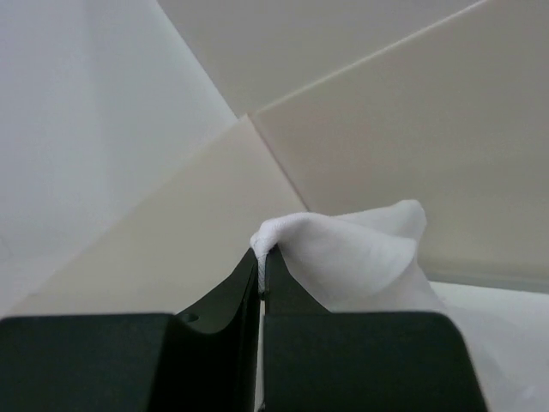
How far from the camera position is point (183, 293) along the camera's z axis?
772 millimetres

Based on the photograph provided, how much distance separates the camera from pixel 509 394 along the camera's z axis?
0.547 m

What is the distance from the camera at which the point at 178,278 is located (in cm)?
76.7

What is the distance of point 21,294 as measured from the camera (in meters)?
0.593

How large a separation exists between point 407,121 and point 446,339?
2.123ft

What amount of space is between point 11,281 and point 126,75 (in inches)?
18.62

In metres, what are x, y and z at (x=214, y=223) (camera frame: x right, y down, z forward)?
(-0.153, 0.036, 0.833)

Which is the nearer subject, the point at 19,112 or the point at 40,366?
the point at 40,366

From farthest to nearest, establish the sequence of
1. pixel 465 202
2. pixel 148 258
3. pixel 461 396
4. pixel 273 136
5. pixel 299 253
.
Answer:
pixel 273 136
pixel 148 258
pixel 465 202
pixel 299 253
pixel 461 396

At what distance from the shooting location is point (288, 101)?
769 mm

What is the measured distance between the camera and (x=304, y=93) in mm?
722

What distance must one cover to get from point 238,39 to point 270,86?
122 millimetres

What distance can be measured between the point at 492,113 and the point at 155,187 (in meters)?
0.666

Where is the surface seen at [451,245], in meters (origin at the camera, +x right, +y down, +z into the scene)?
(0.391, 0.082, 0.747)

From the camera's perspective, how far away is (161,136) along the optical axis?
2.590 feet

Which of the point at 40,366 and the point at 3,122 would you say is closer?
the point at 40,366

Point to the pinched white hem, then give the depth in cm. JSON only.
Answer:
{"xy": [268, 245], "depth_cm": 13.5}

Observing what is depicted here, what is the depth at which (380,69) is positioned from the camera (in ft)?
1.918
